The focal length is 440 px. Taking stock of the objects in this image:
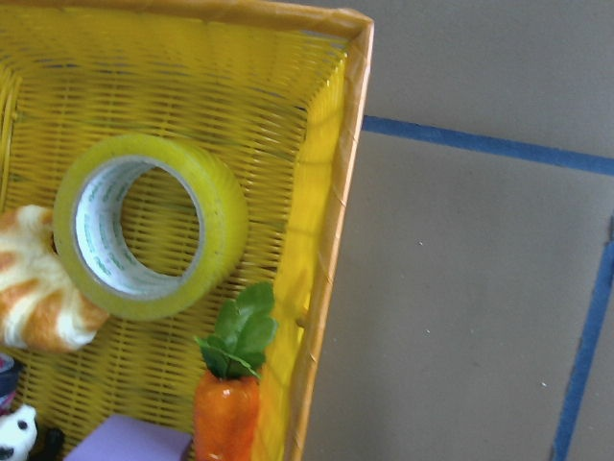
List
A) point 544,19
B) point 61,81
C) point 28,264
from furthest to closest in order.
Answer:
point 61,81
point 28,264
point 544,19

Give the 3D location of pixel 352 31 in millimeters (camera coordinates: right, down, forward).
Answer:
(23, -101, 226)

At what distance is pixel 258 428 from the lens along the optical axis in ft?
0.902

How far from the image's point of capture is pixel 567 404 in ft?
0.921

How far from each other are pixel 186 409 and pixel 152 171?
0.167 metres

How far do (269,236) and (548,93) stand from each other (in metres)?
0.197

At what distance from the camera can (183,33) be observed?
257mm

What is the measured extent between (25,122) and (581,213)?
0.385 metres

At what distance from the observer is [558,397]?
281mm

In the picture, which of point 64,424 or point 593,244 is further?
point 64,424

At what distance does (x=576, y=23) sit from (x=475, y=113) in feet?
0.256

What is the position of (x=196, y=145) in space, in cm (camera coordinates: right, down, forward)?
(-7.4, -5.5, 29.3)

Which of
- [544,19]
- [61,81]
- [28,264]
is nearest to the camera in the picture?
[544,19]

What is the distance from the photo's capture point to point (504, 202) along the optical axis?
0.916ft

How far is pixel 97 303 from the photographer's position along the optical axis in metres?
0.269

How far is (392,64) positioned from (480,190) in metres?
0.098

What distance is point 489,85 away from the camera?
0.908 ft

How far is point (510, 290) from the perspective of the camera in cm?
28.2

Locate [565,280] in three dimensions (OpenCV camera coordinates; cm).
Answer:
(16.1, 3.2, 27.6)

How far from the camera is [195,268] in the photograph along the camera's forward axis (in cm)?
25.4

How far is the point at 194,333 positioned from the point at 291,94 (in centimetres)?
17.5

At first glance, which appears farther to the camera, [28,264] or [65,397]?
[65,397]
